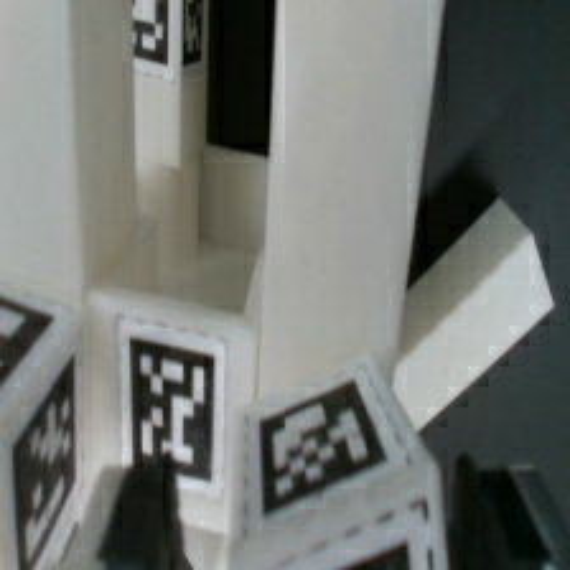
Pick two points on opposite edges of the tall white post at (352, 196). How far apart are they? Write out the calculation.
Actual size ≈ 3.2 cm
Edge pixels: (268, 192), (416, 200)
Size in pixels = sqrt((416 - 268)^2 + (200 - 192)^2) = 148 px
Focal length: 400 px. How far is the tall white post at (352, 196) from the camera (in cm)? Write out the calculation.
Distance = focal length * actual size / size in pixels = 400 * 3.2 / 148 = 8.6 cm
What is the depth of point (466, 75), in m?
0.172
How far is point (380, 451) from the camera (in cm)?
6.8
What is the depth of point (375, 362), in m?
0.089
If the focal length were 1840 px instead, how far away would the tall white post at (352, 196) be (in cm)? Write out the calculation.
Distance = focal length * actual size / size in pixels = 1840 * 3.2 / 148 = 39.8 cm
